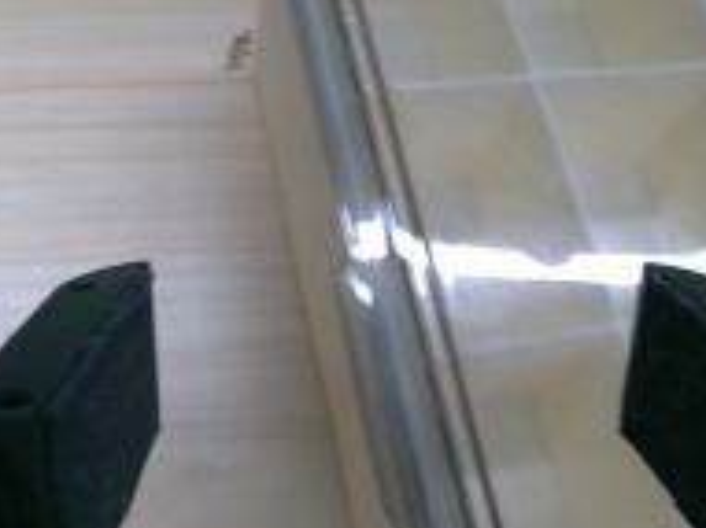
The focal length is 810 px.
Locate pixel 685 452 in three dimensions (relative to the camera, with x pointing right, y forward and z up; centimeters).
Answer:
(3.9, 9.2, -2.2)

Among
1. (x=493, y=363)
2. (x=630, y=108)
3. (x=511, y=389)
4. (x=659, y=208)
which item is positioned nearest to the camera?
(x=493, y=363)

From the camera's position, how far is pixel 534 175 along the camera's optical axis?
19.7 centimetres

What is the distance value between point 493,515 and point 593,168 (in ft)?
0.50

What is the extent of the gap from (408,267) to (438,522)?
0.128ft

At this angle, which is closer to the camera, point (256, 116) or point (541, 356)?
point (541, 356)

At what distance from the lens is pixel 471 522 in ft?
0.37

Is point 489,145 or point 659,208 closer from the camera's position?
point 489,145

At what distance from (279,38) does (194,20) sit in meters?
0.07

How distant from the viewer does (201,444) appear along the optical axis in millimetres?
192

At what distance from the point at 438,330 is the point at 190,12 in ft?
0.53

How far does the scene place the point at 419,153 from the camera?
0.21 m

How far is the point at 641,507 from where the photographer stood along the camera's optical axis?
0.20 metres

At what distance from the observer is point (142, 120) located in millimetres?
227

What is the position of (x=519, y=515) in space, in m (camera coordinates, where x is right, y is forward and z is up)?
(0.041, 0.195, -0.062)

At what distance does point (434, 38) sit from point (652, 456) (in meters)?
0.16

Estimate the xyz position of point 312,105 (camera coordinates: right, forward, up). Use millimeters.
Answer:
(-7, 142, 27)

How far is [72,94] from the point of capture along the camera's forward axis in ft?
0.74

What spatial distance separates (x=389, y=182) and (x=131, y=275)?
5.0 cm

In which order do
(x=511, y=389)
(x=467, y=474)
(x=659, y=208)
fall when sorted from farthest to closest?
(x=659, y=208)
(x=511, y=389)
(x=467, y=474)

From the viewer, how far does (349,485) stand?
0.19 meters

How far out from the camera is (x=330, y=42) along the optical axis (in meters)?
0.14

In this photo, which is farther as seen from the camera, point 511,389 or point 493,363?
point 511,389
